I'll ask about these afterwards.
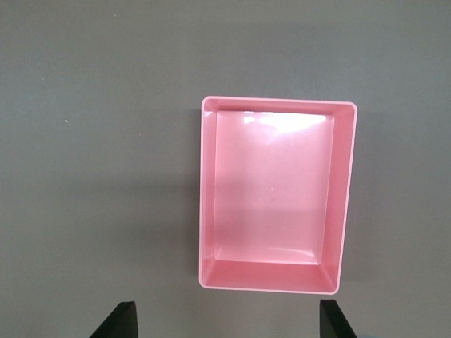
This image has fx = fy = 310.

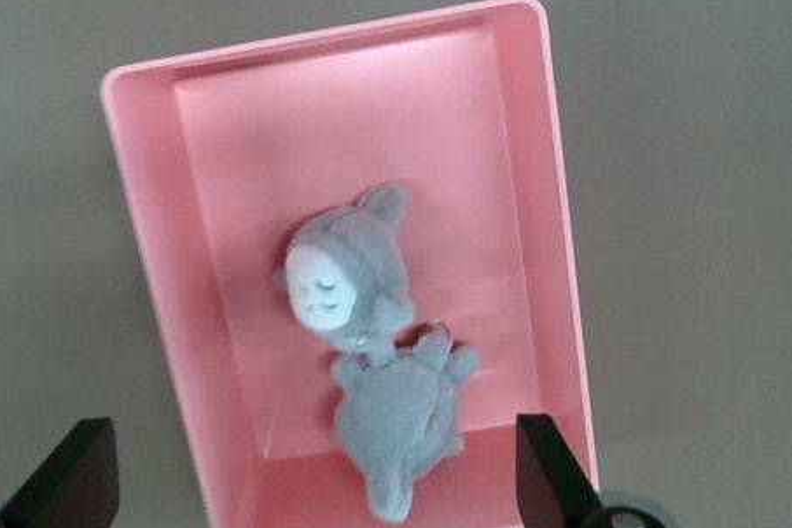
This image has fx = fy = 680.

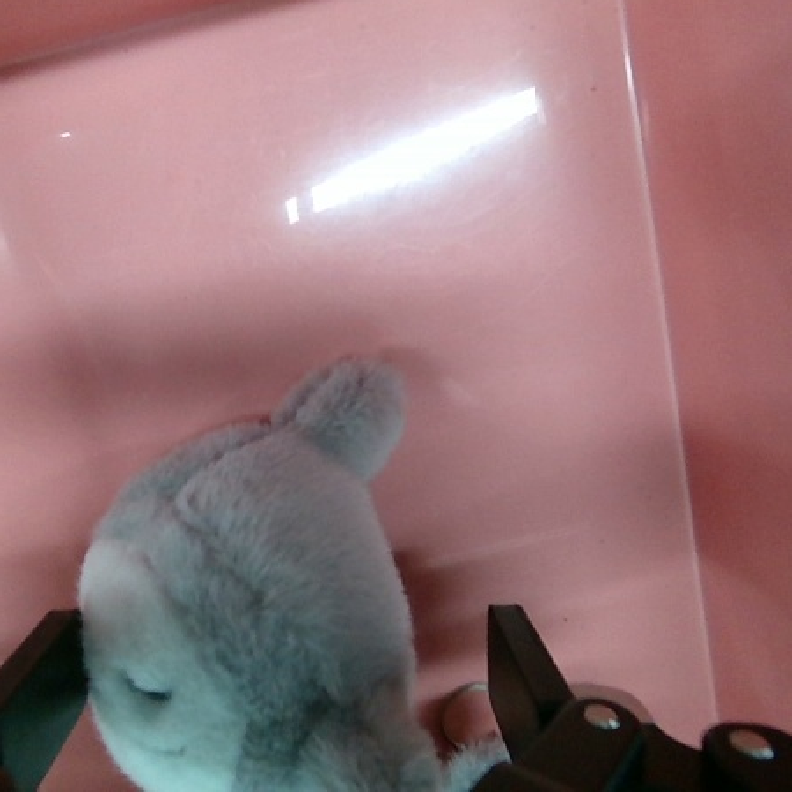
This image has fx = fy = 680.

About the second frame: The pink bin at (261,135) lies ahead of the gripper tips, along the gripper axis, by 31.4 centimetres.
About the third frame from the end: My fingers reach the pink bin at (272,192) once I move 6.0 centimetres right, 0.9 centimetres up and 44.1 centimetres forward.
